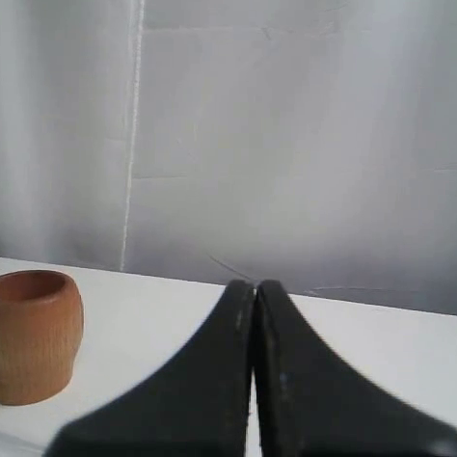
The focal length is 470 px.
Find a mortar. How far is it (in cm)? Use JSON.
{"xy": [25, 334], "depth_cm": 44.4}
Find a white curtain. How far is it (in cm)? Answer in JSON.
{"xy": [326, 139], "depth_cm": 78.7}
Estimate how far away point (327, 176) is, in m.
0.80
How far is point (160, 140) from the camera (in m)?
0.83
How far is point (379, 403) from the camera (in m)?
0.06
